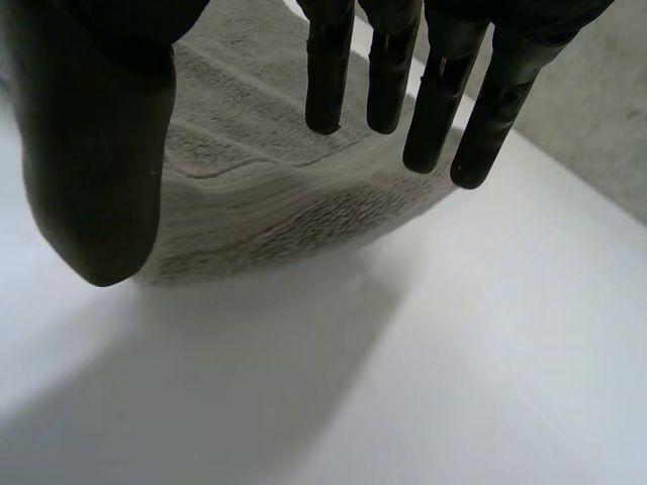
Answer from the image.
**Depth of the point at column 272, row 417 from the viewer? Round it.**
About 0.14 m

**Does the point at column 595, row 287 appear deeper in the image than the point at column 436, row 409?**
Yes

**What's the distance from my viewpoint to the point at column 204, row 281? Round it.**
About 0.16 m

